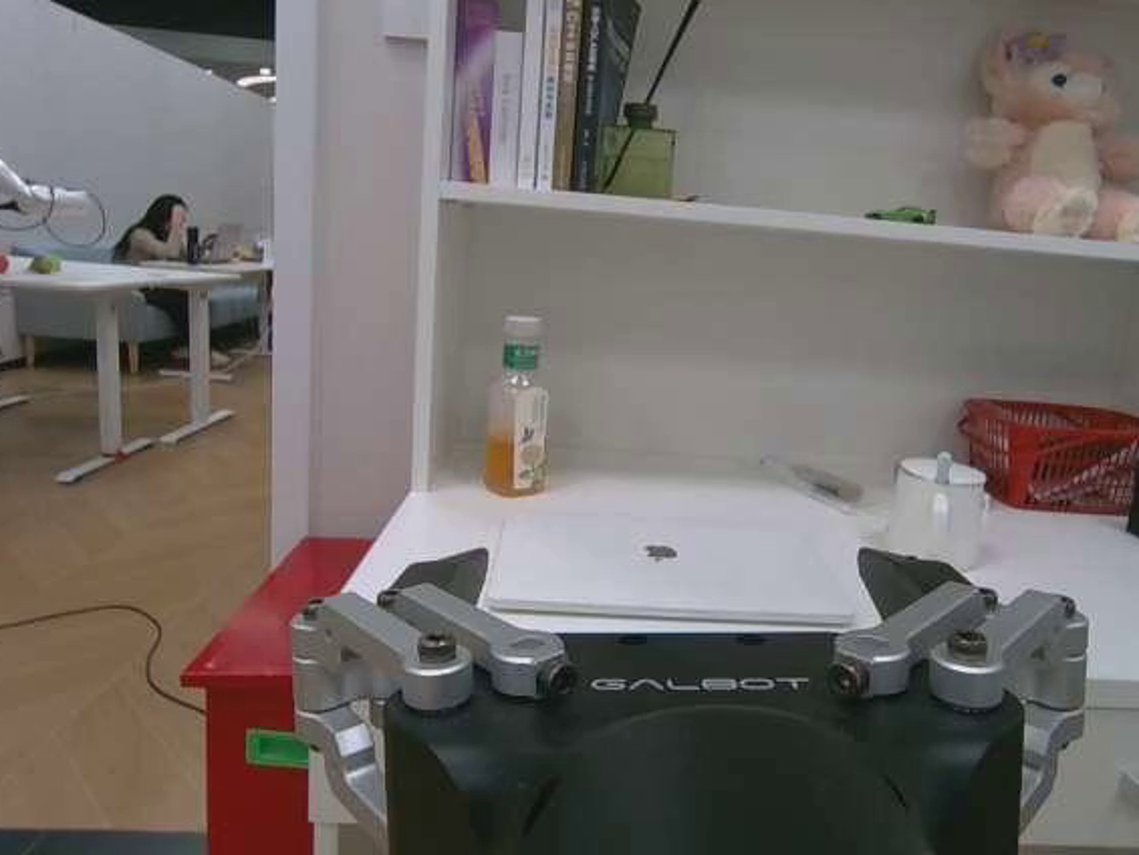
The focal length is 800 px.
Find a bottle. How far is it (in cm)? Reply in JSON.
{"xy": [517, 400], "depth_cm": 88.7}
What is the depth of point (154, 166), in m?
4.479
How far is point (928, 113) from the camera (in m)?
1.091
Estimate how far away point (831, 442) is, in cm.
116.5
